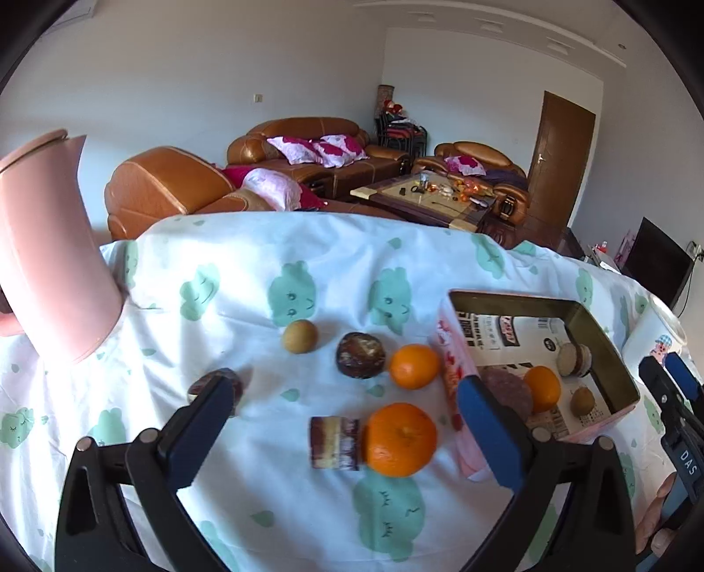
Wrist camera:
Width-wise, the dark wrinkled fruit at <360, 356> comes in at 3.7 centimeters.
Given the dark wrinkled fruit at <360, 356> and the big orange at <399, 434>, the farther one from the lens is the dark wrinkled fruit.
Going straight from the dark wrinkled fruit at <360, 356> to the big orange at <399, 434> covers 7.1 centimeters.
